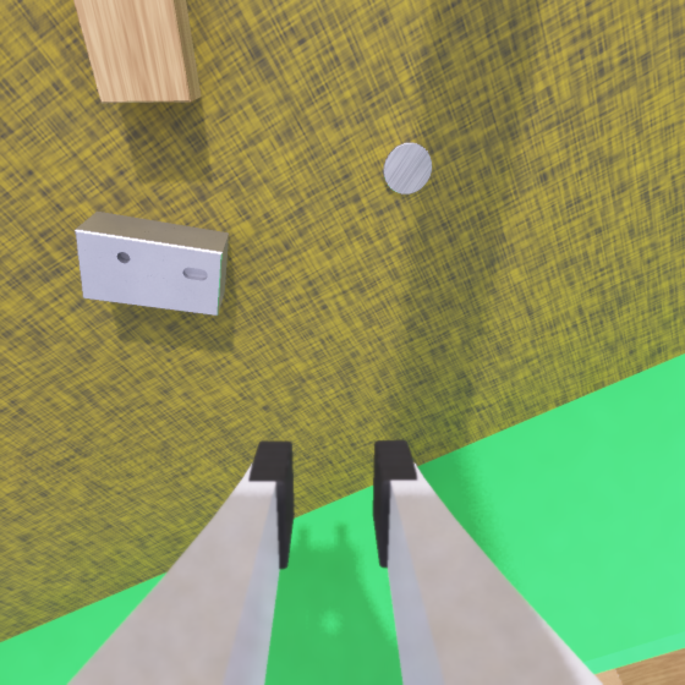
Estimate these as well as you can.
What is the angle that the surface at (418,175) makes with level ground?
0 degrees
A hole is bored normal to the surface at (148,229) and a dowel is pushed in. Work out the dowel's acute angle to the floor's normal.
90 degrees
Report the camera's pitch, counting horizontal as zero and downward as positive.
56 degrees
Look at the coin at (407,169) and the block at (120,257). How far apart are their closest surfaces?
0.08 m
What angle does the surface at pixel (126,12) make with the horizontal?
0 degrees
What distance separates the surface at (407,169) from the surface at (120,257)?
0.14 m
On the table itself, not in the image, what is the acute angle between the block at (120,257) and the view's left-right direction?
12 degrees
